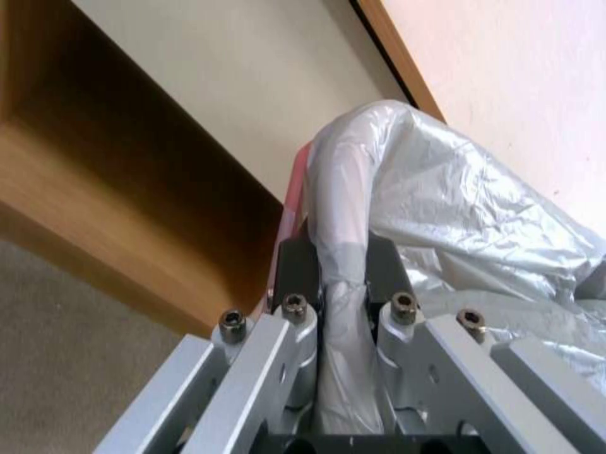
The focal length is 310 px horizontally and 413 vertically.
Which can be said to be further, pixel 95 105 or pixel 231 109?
pixel 95 105

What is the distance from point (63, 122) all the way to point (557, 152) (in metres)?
0.993

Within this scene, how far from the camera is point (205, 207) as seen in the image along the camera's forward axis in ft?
1.789

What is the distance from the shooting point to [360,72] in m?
0.252

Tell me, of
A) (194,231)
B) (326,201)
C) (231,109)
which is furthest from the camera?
(194,231)

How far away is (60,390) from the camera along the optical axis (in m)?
0.349

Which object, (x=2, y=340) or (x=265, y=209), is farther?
(x=265, y=209)

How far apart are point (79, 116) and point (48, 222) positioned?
0.140 m

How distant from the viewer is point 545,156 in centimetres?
74.6

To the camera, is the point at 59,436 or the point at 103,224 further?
the point at 103,224

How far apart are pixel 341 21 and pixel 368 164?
0.503 ft

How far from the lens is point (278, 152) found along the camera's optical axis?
0.295 m

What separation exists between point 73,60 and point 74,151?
13.0 centimetres

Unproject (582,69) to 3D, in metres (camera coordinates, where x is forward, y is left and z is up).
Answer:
(0.631, -0.576, 0.244)

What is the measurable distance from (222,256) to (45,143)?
0.264 meters

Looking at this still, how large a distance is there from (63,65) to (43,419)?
1.154 feet

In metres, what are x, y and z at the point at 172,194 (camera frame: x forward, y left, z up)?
(0.501, 0.213, 0.039)

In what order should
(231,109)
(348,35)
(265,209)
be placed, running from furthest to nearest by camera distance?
(265,209) > (231,109) > (348,35)

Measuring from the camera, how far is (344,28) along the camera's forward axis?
0.764 ft

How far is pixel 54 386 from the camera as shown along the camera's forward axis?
1.137 ft

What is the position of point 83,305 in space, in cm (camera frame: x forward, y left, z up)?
(39.8, 28.7, -7.8)

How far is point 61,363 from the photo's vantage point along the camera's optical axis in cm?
35.9

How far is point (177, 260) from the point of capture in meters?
0.458
